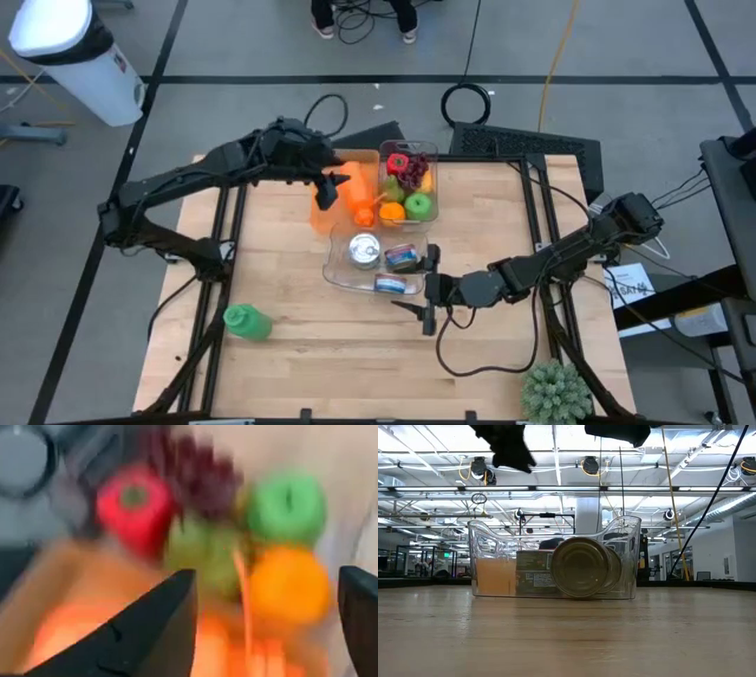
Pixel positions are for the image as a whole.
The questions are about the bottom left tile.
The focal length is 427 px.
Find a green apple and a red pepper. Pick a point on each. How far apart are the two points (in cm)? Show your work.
Green apple: pixel (285, 508), depth ≈ 36.7 cm
Red pepper: pixel (131, 509), depth ≈ 36.0 cm
Gap in the image plane ≈ 13.1 cm
Depth gap = 36.7 - 36.0 = 0.7 cm
Straight-line distance = √(gap in the image plane² + depth gap²) = √(13.1² + 0.7²) = 13.1 cm
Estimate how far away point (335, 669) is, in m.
0.363
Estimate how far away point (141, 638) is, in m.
0.068
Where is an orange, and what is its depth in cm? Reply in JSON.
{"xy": [289, 585], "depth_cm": 33.0}
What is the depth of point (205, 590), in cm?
33.5
